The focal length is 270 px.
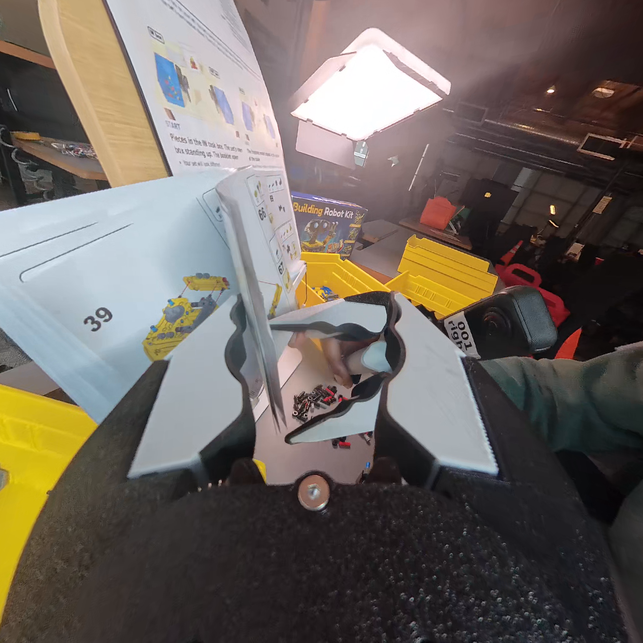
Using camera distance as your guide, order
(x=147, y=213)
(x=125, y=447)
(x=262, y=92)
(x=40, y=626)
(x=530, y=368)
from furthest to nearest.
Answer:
1. (x=530, y=368)
2. (x=262, y=92)
3. (x=147, y=213)
4. (x=125, y=447)
5. (x=40, y=626)

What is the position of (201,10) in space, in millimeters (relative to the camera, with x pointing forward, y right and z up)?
(226, -101, 260)

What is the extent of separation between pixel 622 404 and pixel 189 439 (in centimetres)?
50.0

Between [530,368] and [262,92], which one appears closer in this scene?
[262,92]

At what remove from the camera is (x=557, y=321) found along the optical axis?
1151mm

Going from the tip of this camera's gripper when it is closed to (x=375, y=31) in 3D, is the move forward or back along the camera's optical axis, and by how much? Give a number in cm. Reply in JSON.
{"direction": "forward", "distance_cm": 24.0}

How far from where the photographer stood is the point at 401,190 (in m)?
3.564

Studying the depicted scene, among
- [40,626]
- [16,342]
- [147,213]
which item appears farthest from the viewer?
[147,213]

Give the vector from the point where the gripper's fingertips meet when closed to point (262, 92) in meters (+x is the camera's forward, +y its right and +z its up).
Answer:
(0.165, -0.069, 0.256)

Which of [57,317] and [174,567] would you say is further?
[57,317]

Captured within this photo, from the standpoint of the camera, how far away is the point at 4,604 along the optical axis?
0.182m

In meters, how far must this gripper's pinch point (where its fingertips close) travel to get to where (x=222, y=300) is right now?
0.081

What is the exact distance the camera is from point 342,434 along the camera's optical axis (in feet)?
0.600

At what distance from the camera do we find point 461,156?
15.647 ft

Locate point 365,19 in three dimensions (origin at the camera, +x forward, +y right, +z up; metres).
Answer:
(3.224, 0.522, 3.609)

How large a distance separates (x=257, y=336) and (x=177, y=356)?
55mm

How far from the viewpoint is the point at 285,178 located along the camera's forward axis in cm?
37.6

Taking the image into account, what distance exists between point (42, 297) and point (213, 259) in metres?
0.093

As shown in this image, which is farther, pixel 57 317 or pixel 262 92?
pixel 262 92

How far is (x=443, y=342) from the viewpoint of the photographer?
0.098m

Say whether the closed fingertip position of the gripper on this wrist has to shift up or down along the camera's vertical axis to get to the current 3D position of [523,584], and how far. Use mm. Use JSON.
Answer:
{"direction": "down", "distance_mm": 55}

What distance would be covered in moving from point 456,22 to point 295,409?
479.3 cm

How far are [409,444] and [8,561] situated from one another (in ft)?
1.044

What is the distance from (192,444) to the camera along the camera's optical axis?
2.53 inches

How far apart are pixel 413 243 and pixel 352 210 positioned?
0.369 metres

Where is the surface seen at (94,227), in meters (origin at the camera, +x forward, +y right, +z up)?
(0.124, -0.104, 0.043)

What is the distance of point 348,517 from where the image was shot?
0.160ft
